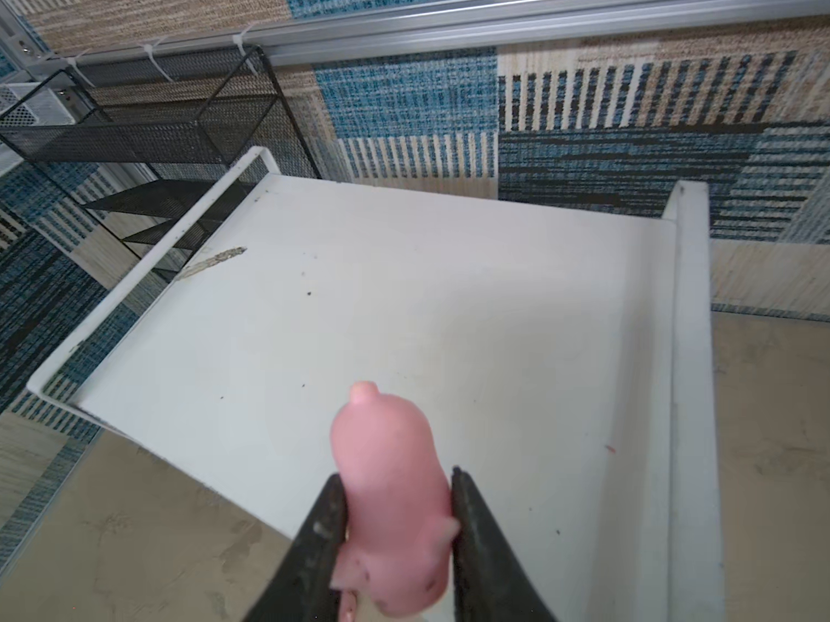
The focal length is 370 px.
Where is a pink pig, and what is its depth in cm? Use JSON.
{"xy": [392, 561], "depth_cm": 7.8}
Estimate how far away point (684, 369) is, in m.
0.129
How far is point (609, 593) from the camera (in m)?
0.117
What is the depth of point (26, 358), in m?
0.562
